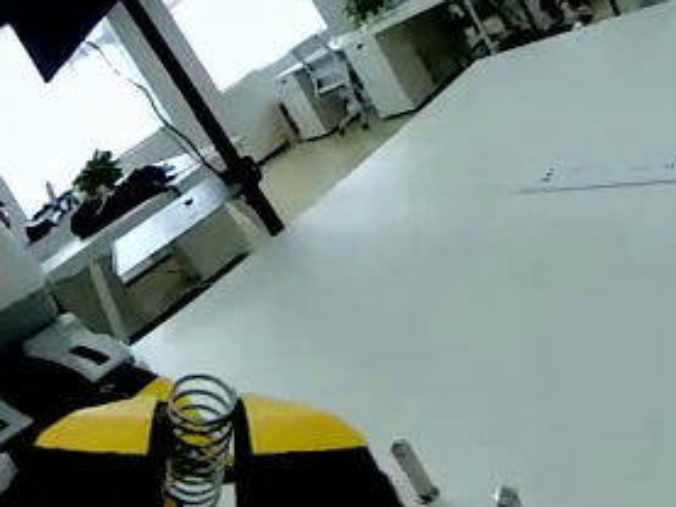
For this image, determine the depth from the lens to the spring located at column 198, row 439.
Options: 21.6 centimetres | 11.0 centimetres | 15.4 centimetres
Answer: 11.0 centimetres
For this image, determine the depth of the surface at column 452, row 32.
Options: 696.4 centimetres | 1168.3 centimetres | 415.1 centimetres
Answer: 415.1 centimetres
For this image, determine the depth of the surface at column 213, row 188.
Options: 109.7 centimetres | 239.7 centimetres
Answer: 109.7 centimetres
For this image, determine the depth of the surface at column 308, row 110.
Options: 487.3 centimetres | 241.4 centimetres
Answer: 487.3 centimetres
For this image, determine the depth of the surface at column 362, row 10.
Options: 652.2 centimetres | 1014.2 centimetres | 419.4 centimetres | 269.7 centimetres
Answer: 419.4 centimetres
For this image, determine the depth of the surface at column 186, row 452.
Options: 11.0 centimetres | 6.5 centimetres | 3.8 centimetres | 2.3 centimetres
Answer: 11.0 centimetres
